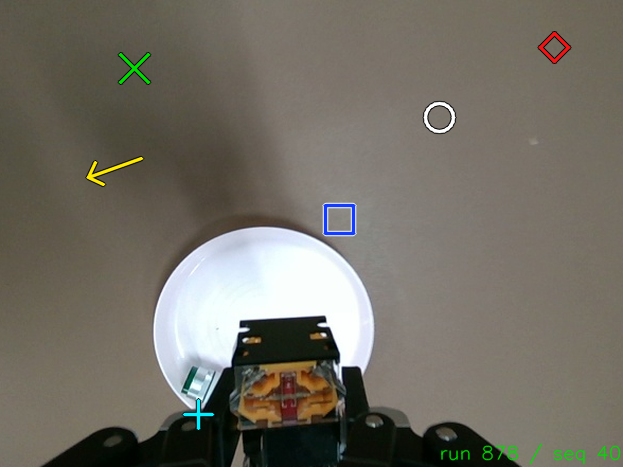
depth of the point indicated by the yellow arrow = 33 cm
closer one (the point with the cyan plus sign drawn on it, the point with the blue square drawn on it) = the point with the cyan plus sign drawn on it
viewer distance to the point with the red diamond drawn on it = 34 cm
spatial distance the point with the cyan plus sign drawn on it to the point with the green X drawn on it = 29 cm
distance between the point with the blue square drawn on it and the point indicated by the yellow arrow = 21 cm
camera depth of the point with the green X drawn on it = 32 cm
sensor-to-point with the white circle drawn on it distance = 34 cm
